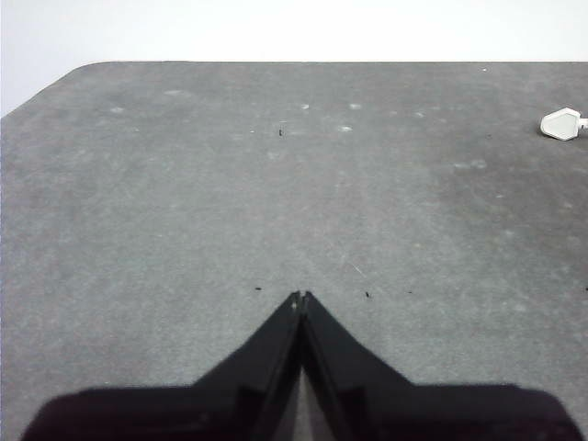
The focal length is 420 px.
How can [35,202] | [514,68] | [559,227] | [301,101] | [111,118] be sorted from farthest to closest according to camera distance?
[514,68]
[301,101]
[111,118]
[35,202]
[559,227]

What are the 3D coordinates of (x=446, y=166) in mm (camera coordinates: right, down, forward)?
(140, -53, 404)

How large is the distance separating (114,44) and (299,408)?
0.67 metres

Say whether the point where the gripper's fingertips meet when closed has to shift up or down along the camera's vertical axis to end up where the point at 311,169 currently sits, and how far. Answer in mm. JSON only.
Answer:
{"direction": "up", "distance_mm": 77}

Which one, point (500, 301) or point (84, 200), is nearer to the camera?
point (500, 301)

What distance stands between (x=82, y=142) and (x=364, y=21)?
450 mm

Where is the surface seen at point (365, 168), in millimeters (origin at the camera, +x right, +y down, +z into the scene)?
(62, -51, 403)

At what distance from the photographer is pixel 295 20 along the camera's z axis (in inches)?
25.62

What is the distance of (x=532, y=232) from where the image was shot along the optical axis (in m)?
0.32

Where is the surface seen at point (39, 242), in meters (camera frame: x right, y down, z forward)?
(-0.197, 0.016, 0.315)

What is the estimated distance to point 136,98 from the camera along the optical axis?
55.5 centimetres

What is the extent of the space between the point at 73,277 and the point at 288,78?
1.434 feet

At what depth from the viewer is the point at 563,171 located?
39.8 centimetres

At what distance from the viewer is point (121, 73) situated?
0.64 meters

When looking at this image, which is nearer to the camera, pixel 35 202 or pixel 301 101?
pixel 35 202

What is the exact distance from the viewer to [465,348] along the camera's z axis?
9.36 inches

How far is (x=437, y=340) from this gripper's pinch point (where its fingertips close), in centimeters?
14.1

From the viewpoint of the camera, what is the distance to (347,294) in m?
0.27

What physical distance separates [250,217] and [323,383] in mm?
259

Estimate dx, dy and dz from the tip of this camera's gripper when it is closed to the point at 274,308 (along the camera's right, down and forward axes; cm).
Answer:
(-1.7, 2.8, 12.9)

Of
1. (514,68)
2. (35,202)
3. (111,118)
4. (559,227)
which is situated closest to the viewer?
(559,227)

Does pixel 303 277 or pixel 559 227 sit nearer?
pixel 303 277

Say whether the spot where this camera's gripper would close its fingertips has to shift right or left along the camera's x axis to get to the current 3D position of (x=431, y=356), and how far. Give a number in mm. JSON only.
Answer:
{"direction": "right", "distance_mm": 73}

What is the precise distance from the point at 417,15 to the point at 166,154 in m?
0.46

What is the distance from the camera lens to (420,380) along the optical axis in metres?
0.22

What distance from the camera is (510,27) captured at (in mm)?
655

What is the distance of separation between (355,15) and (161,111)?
1.113 ft
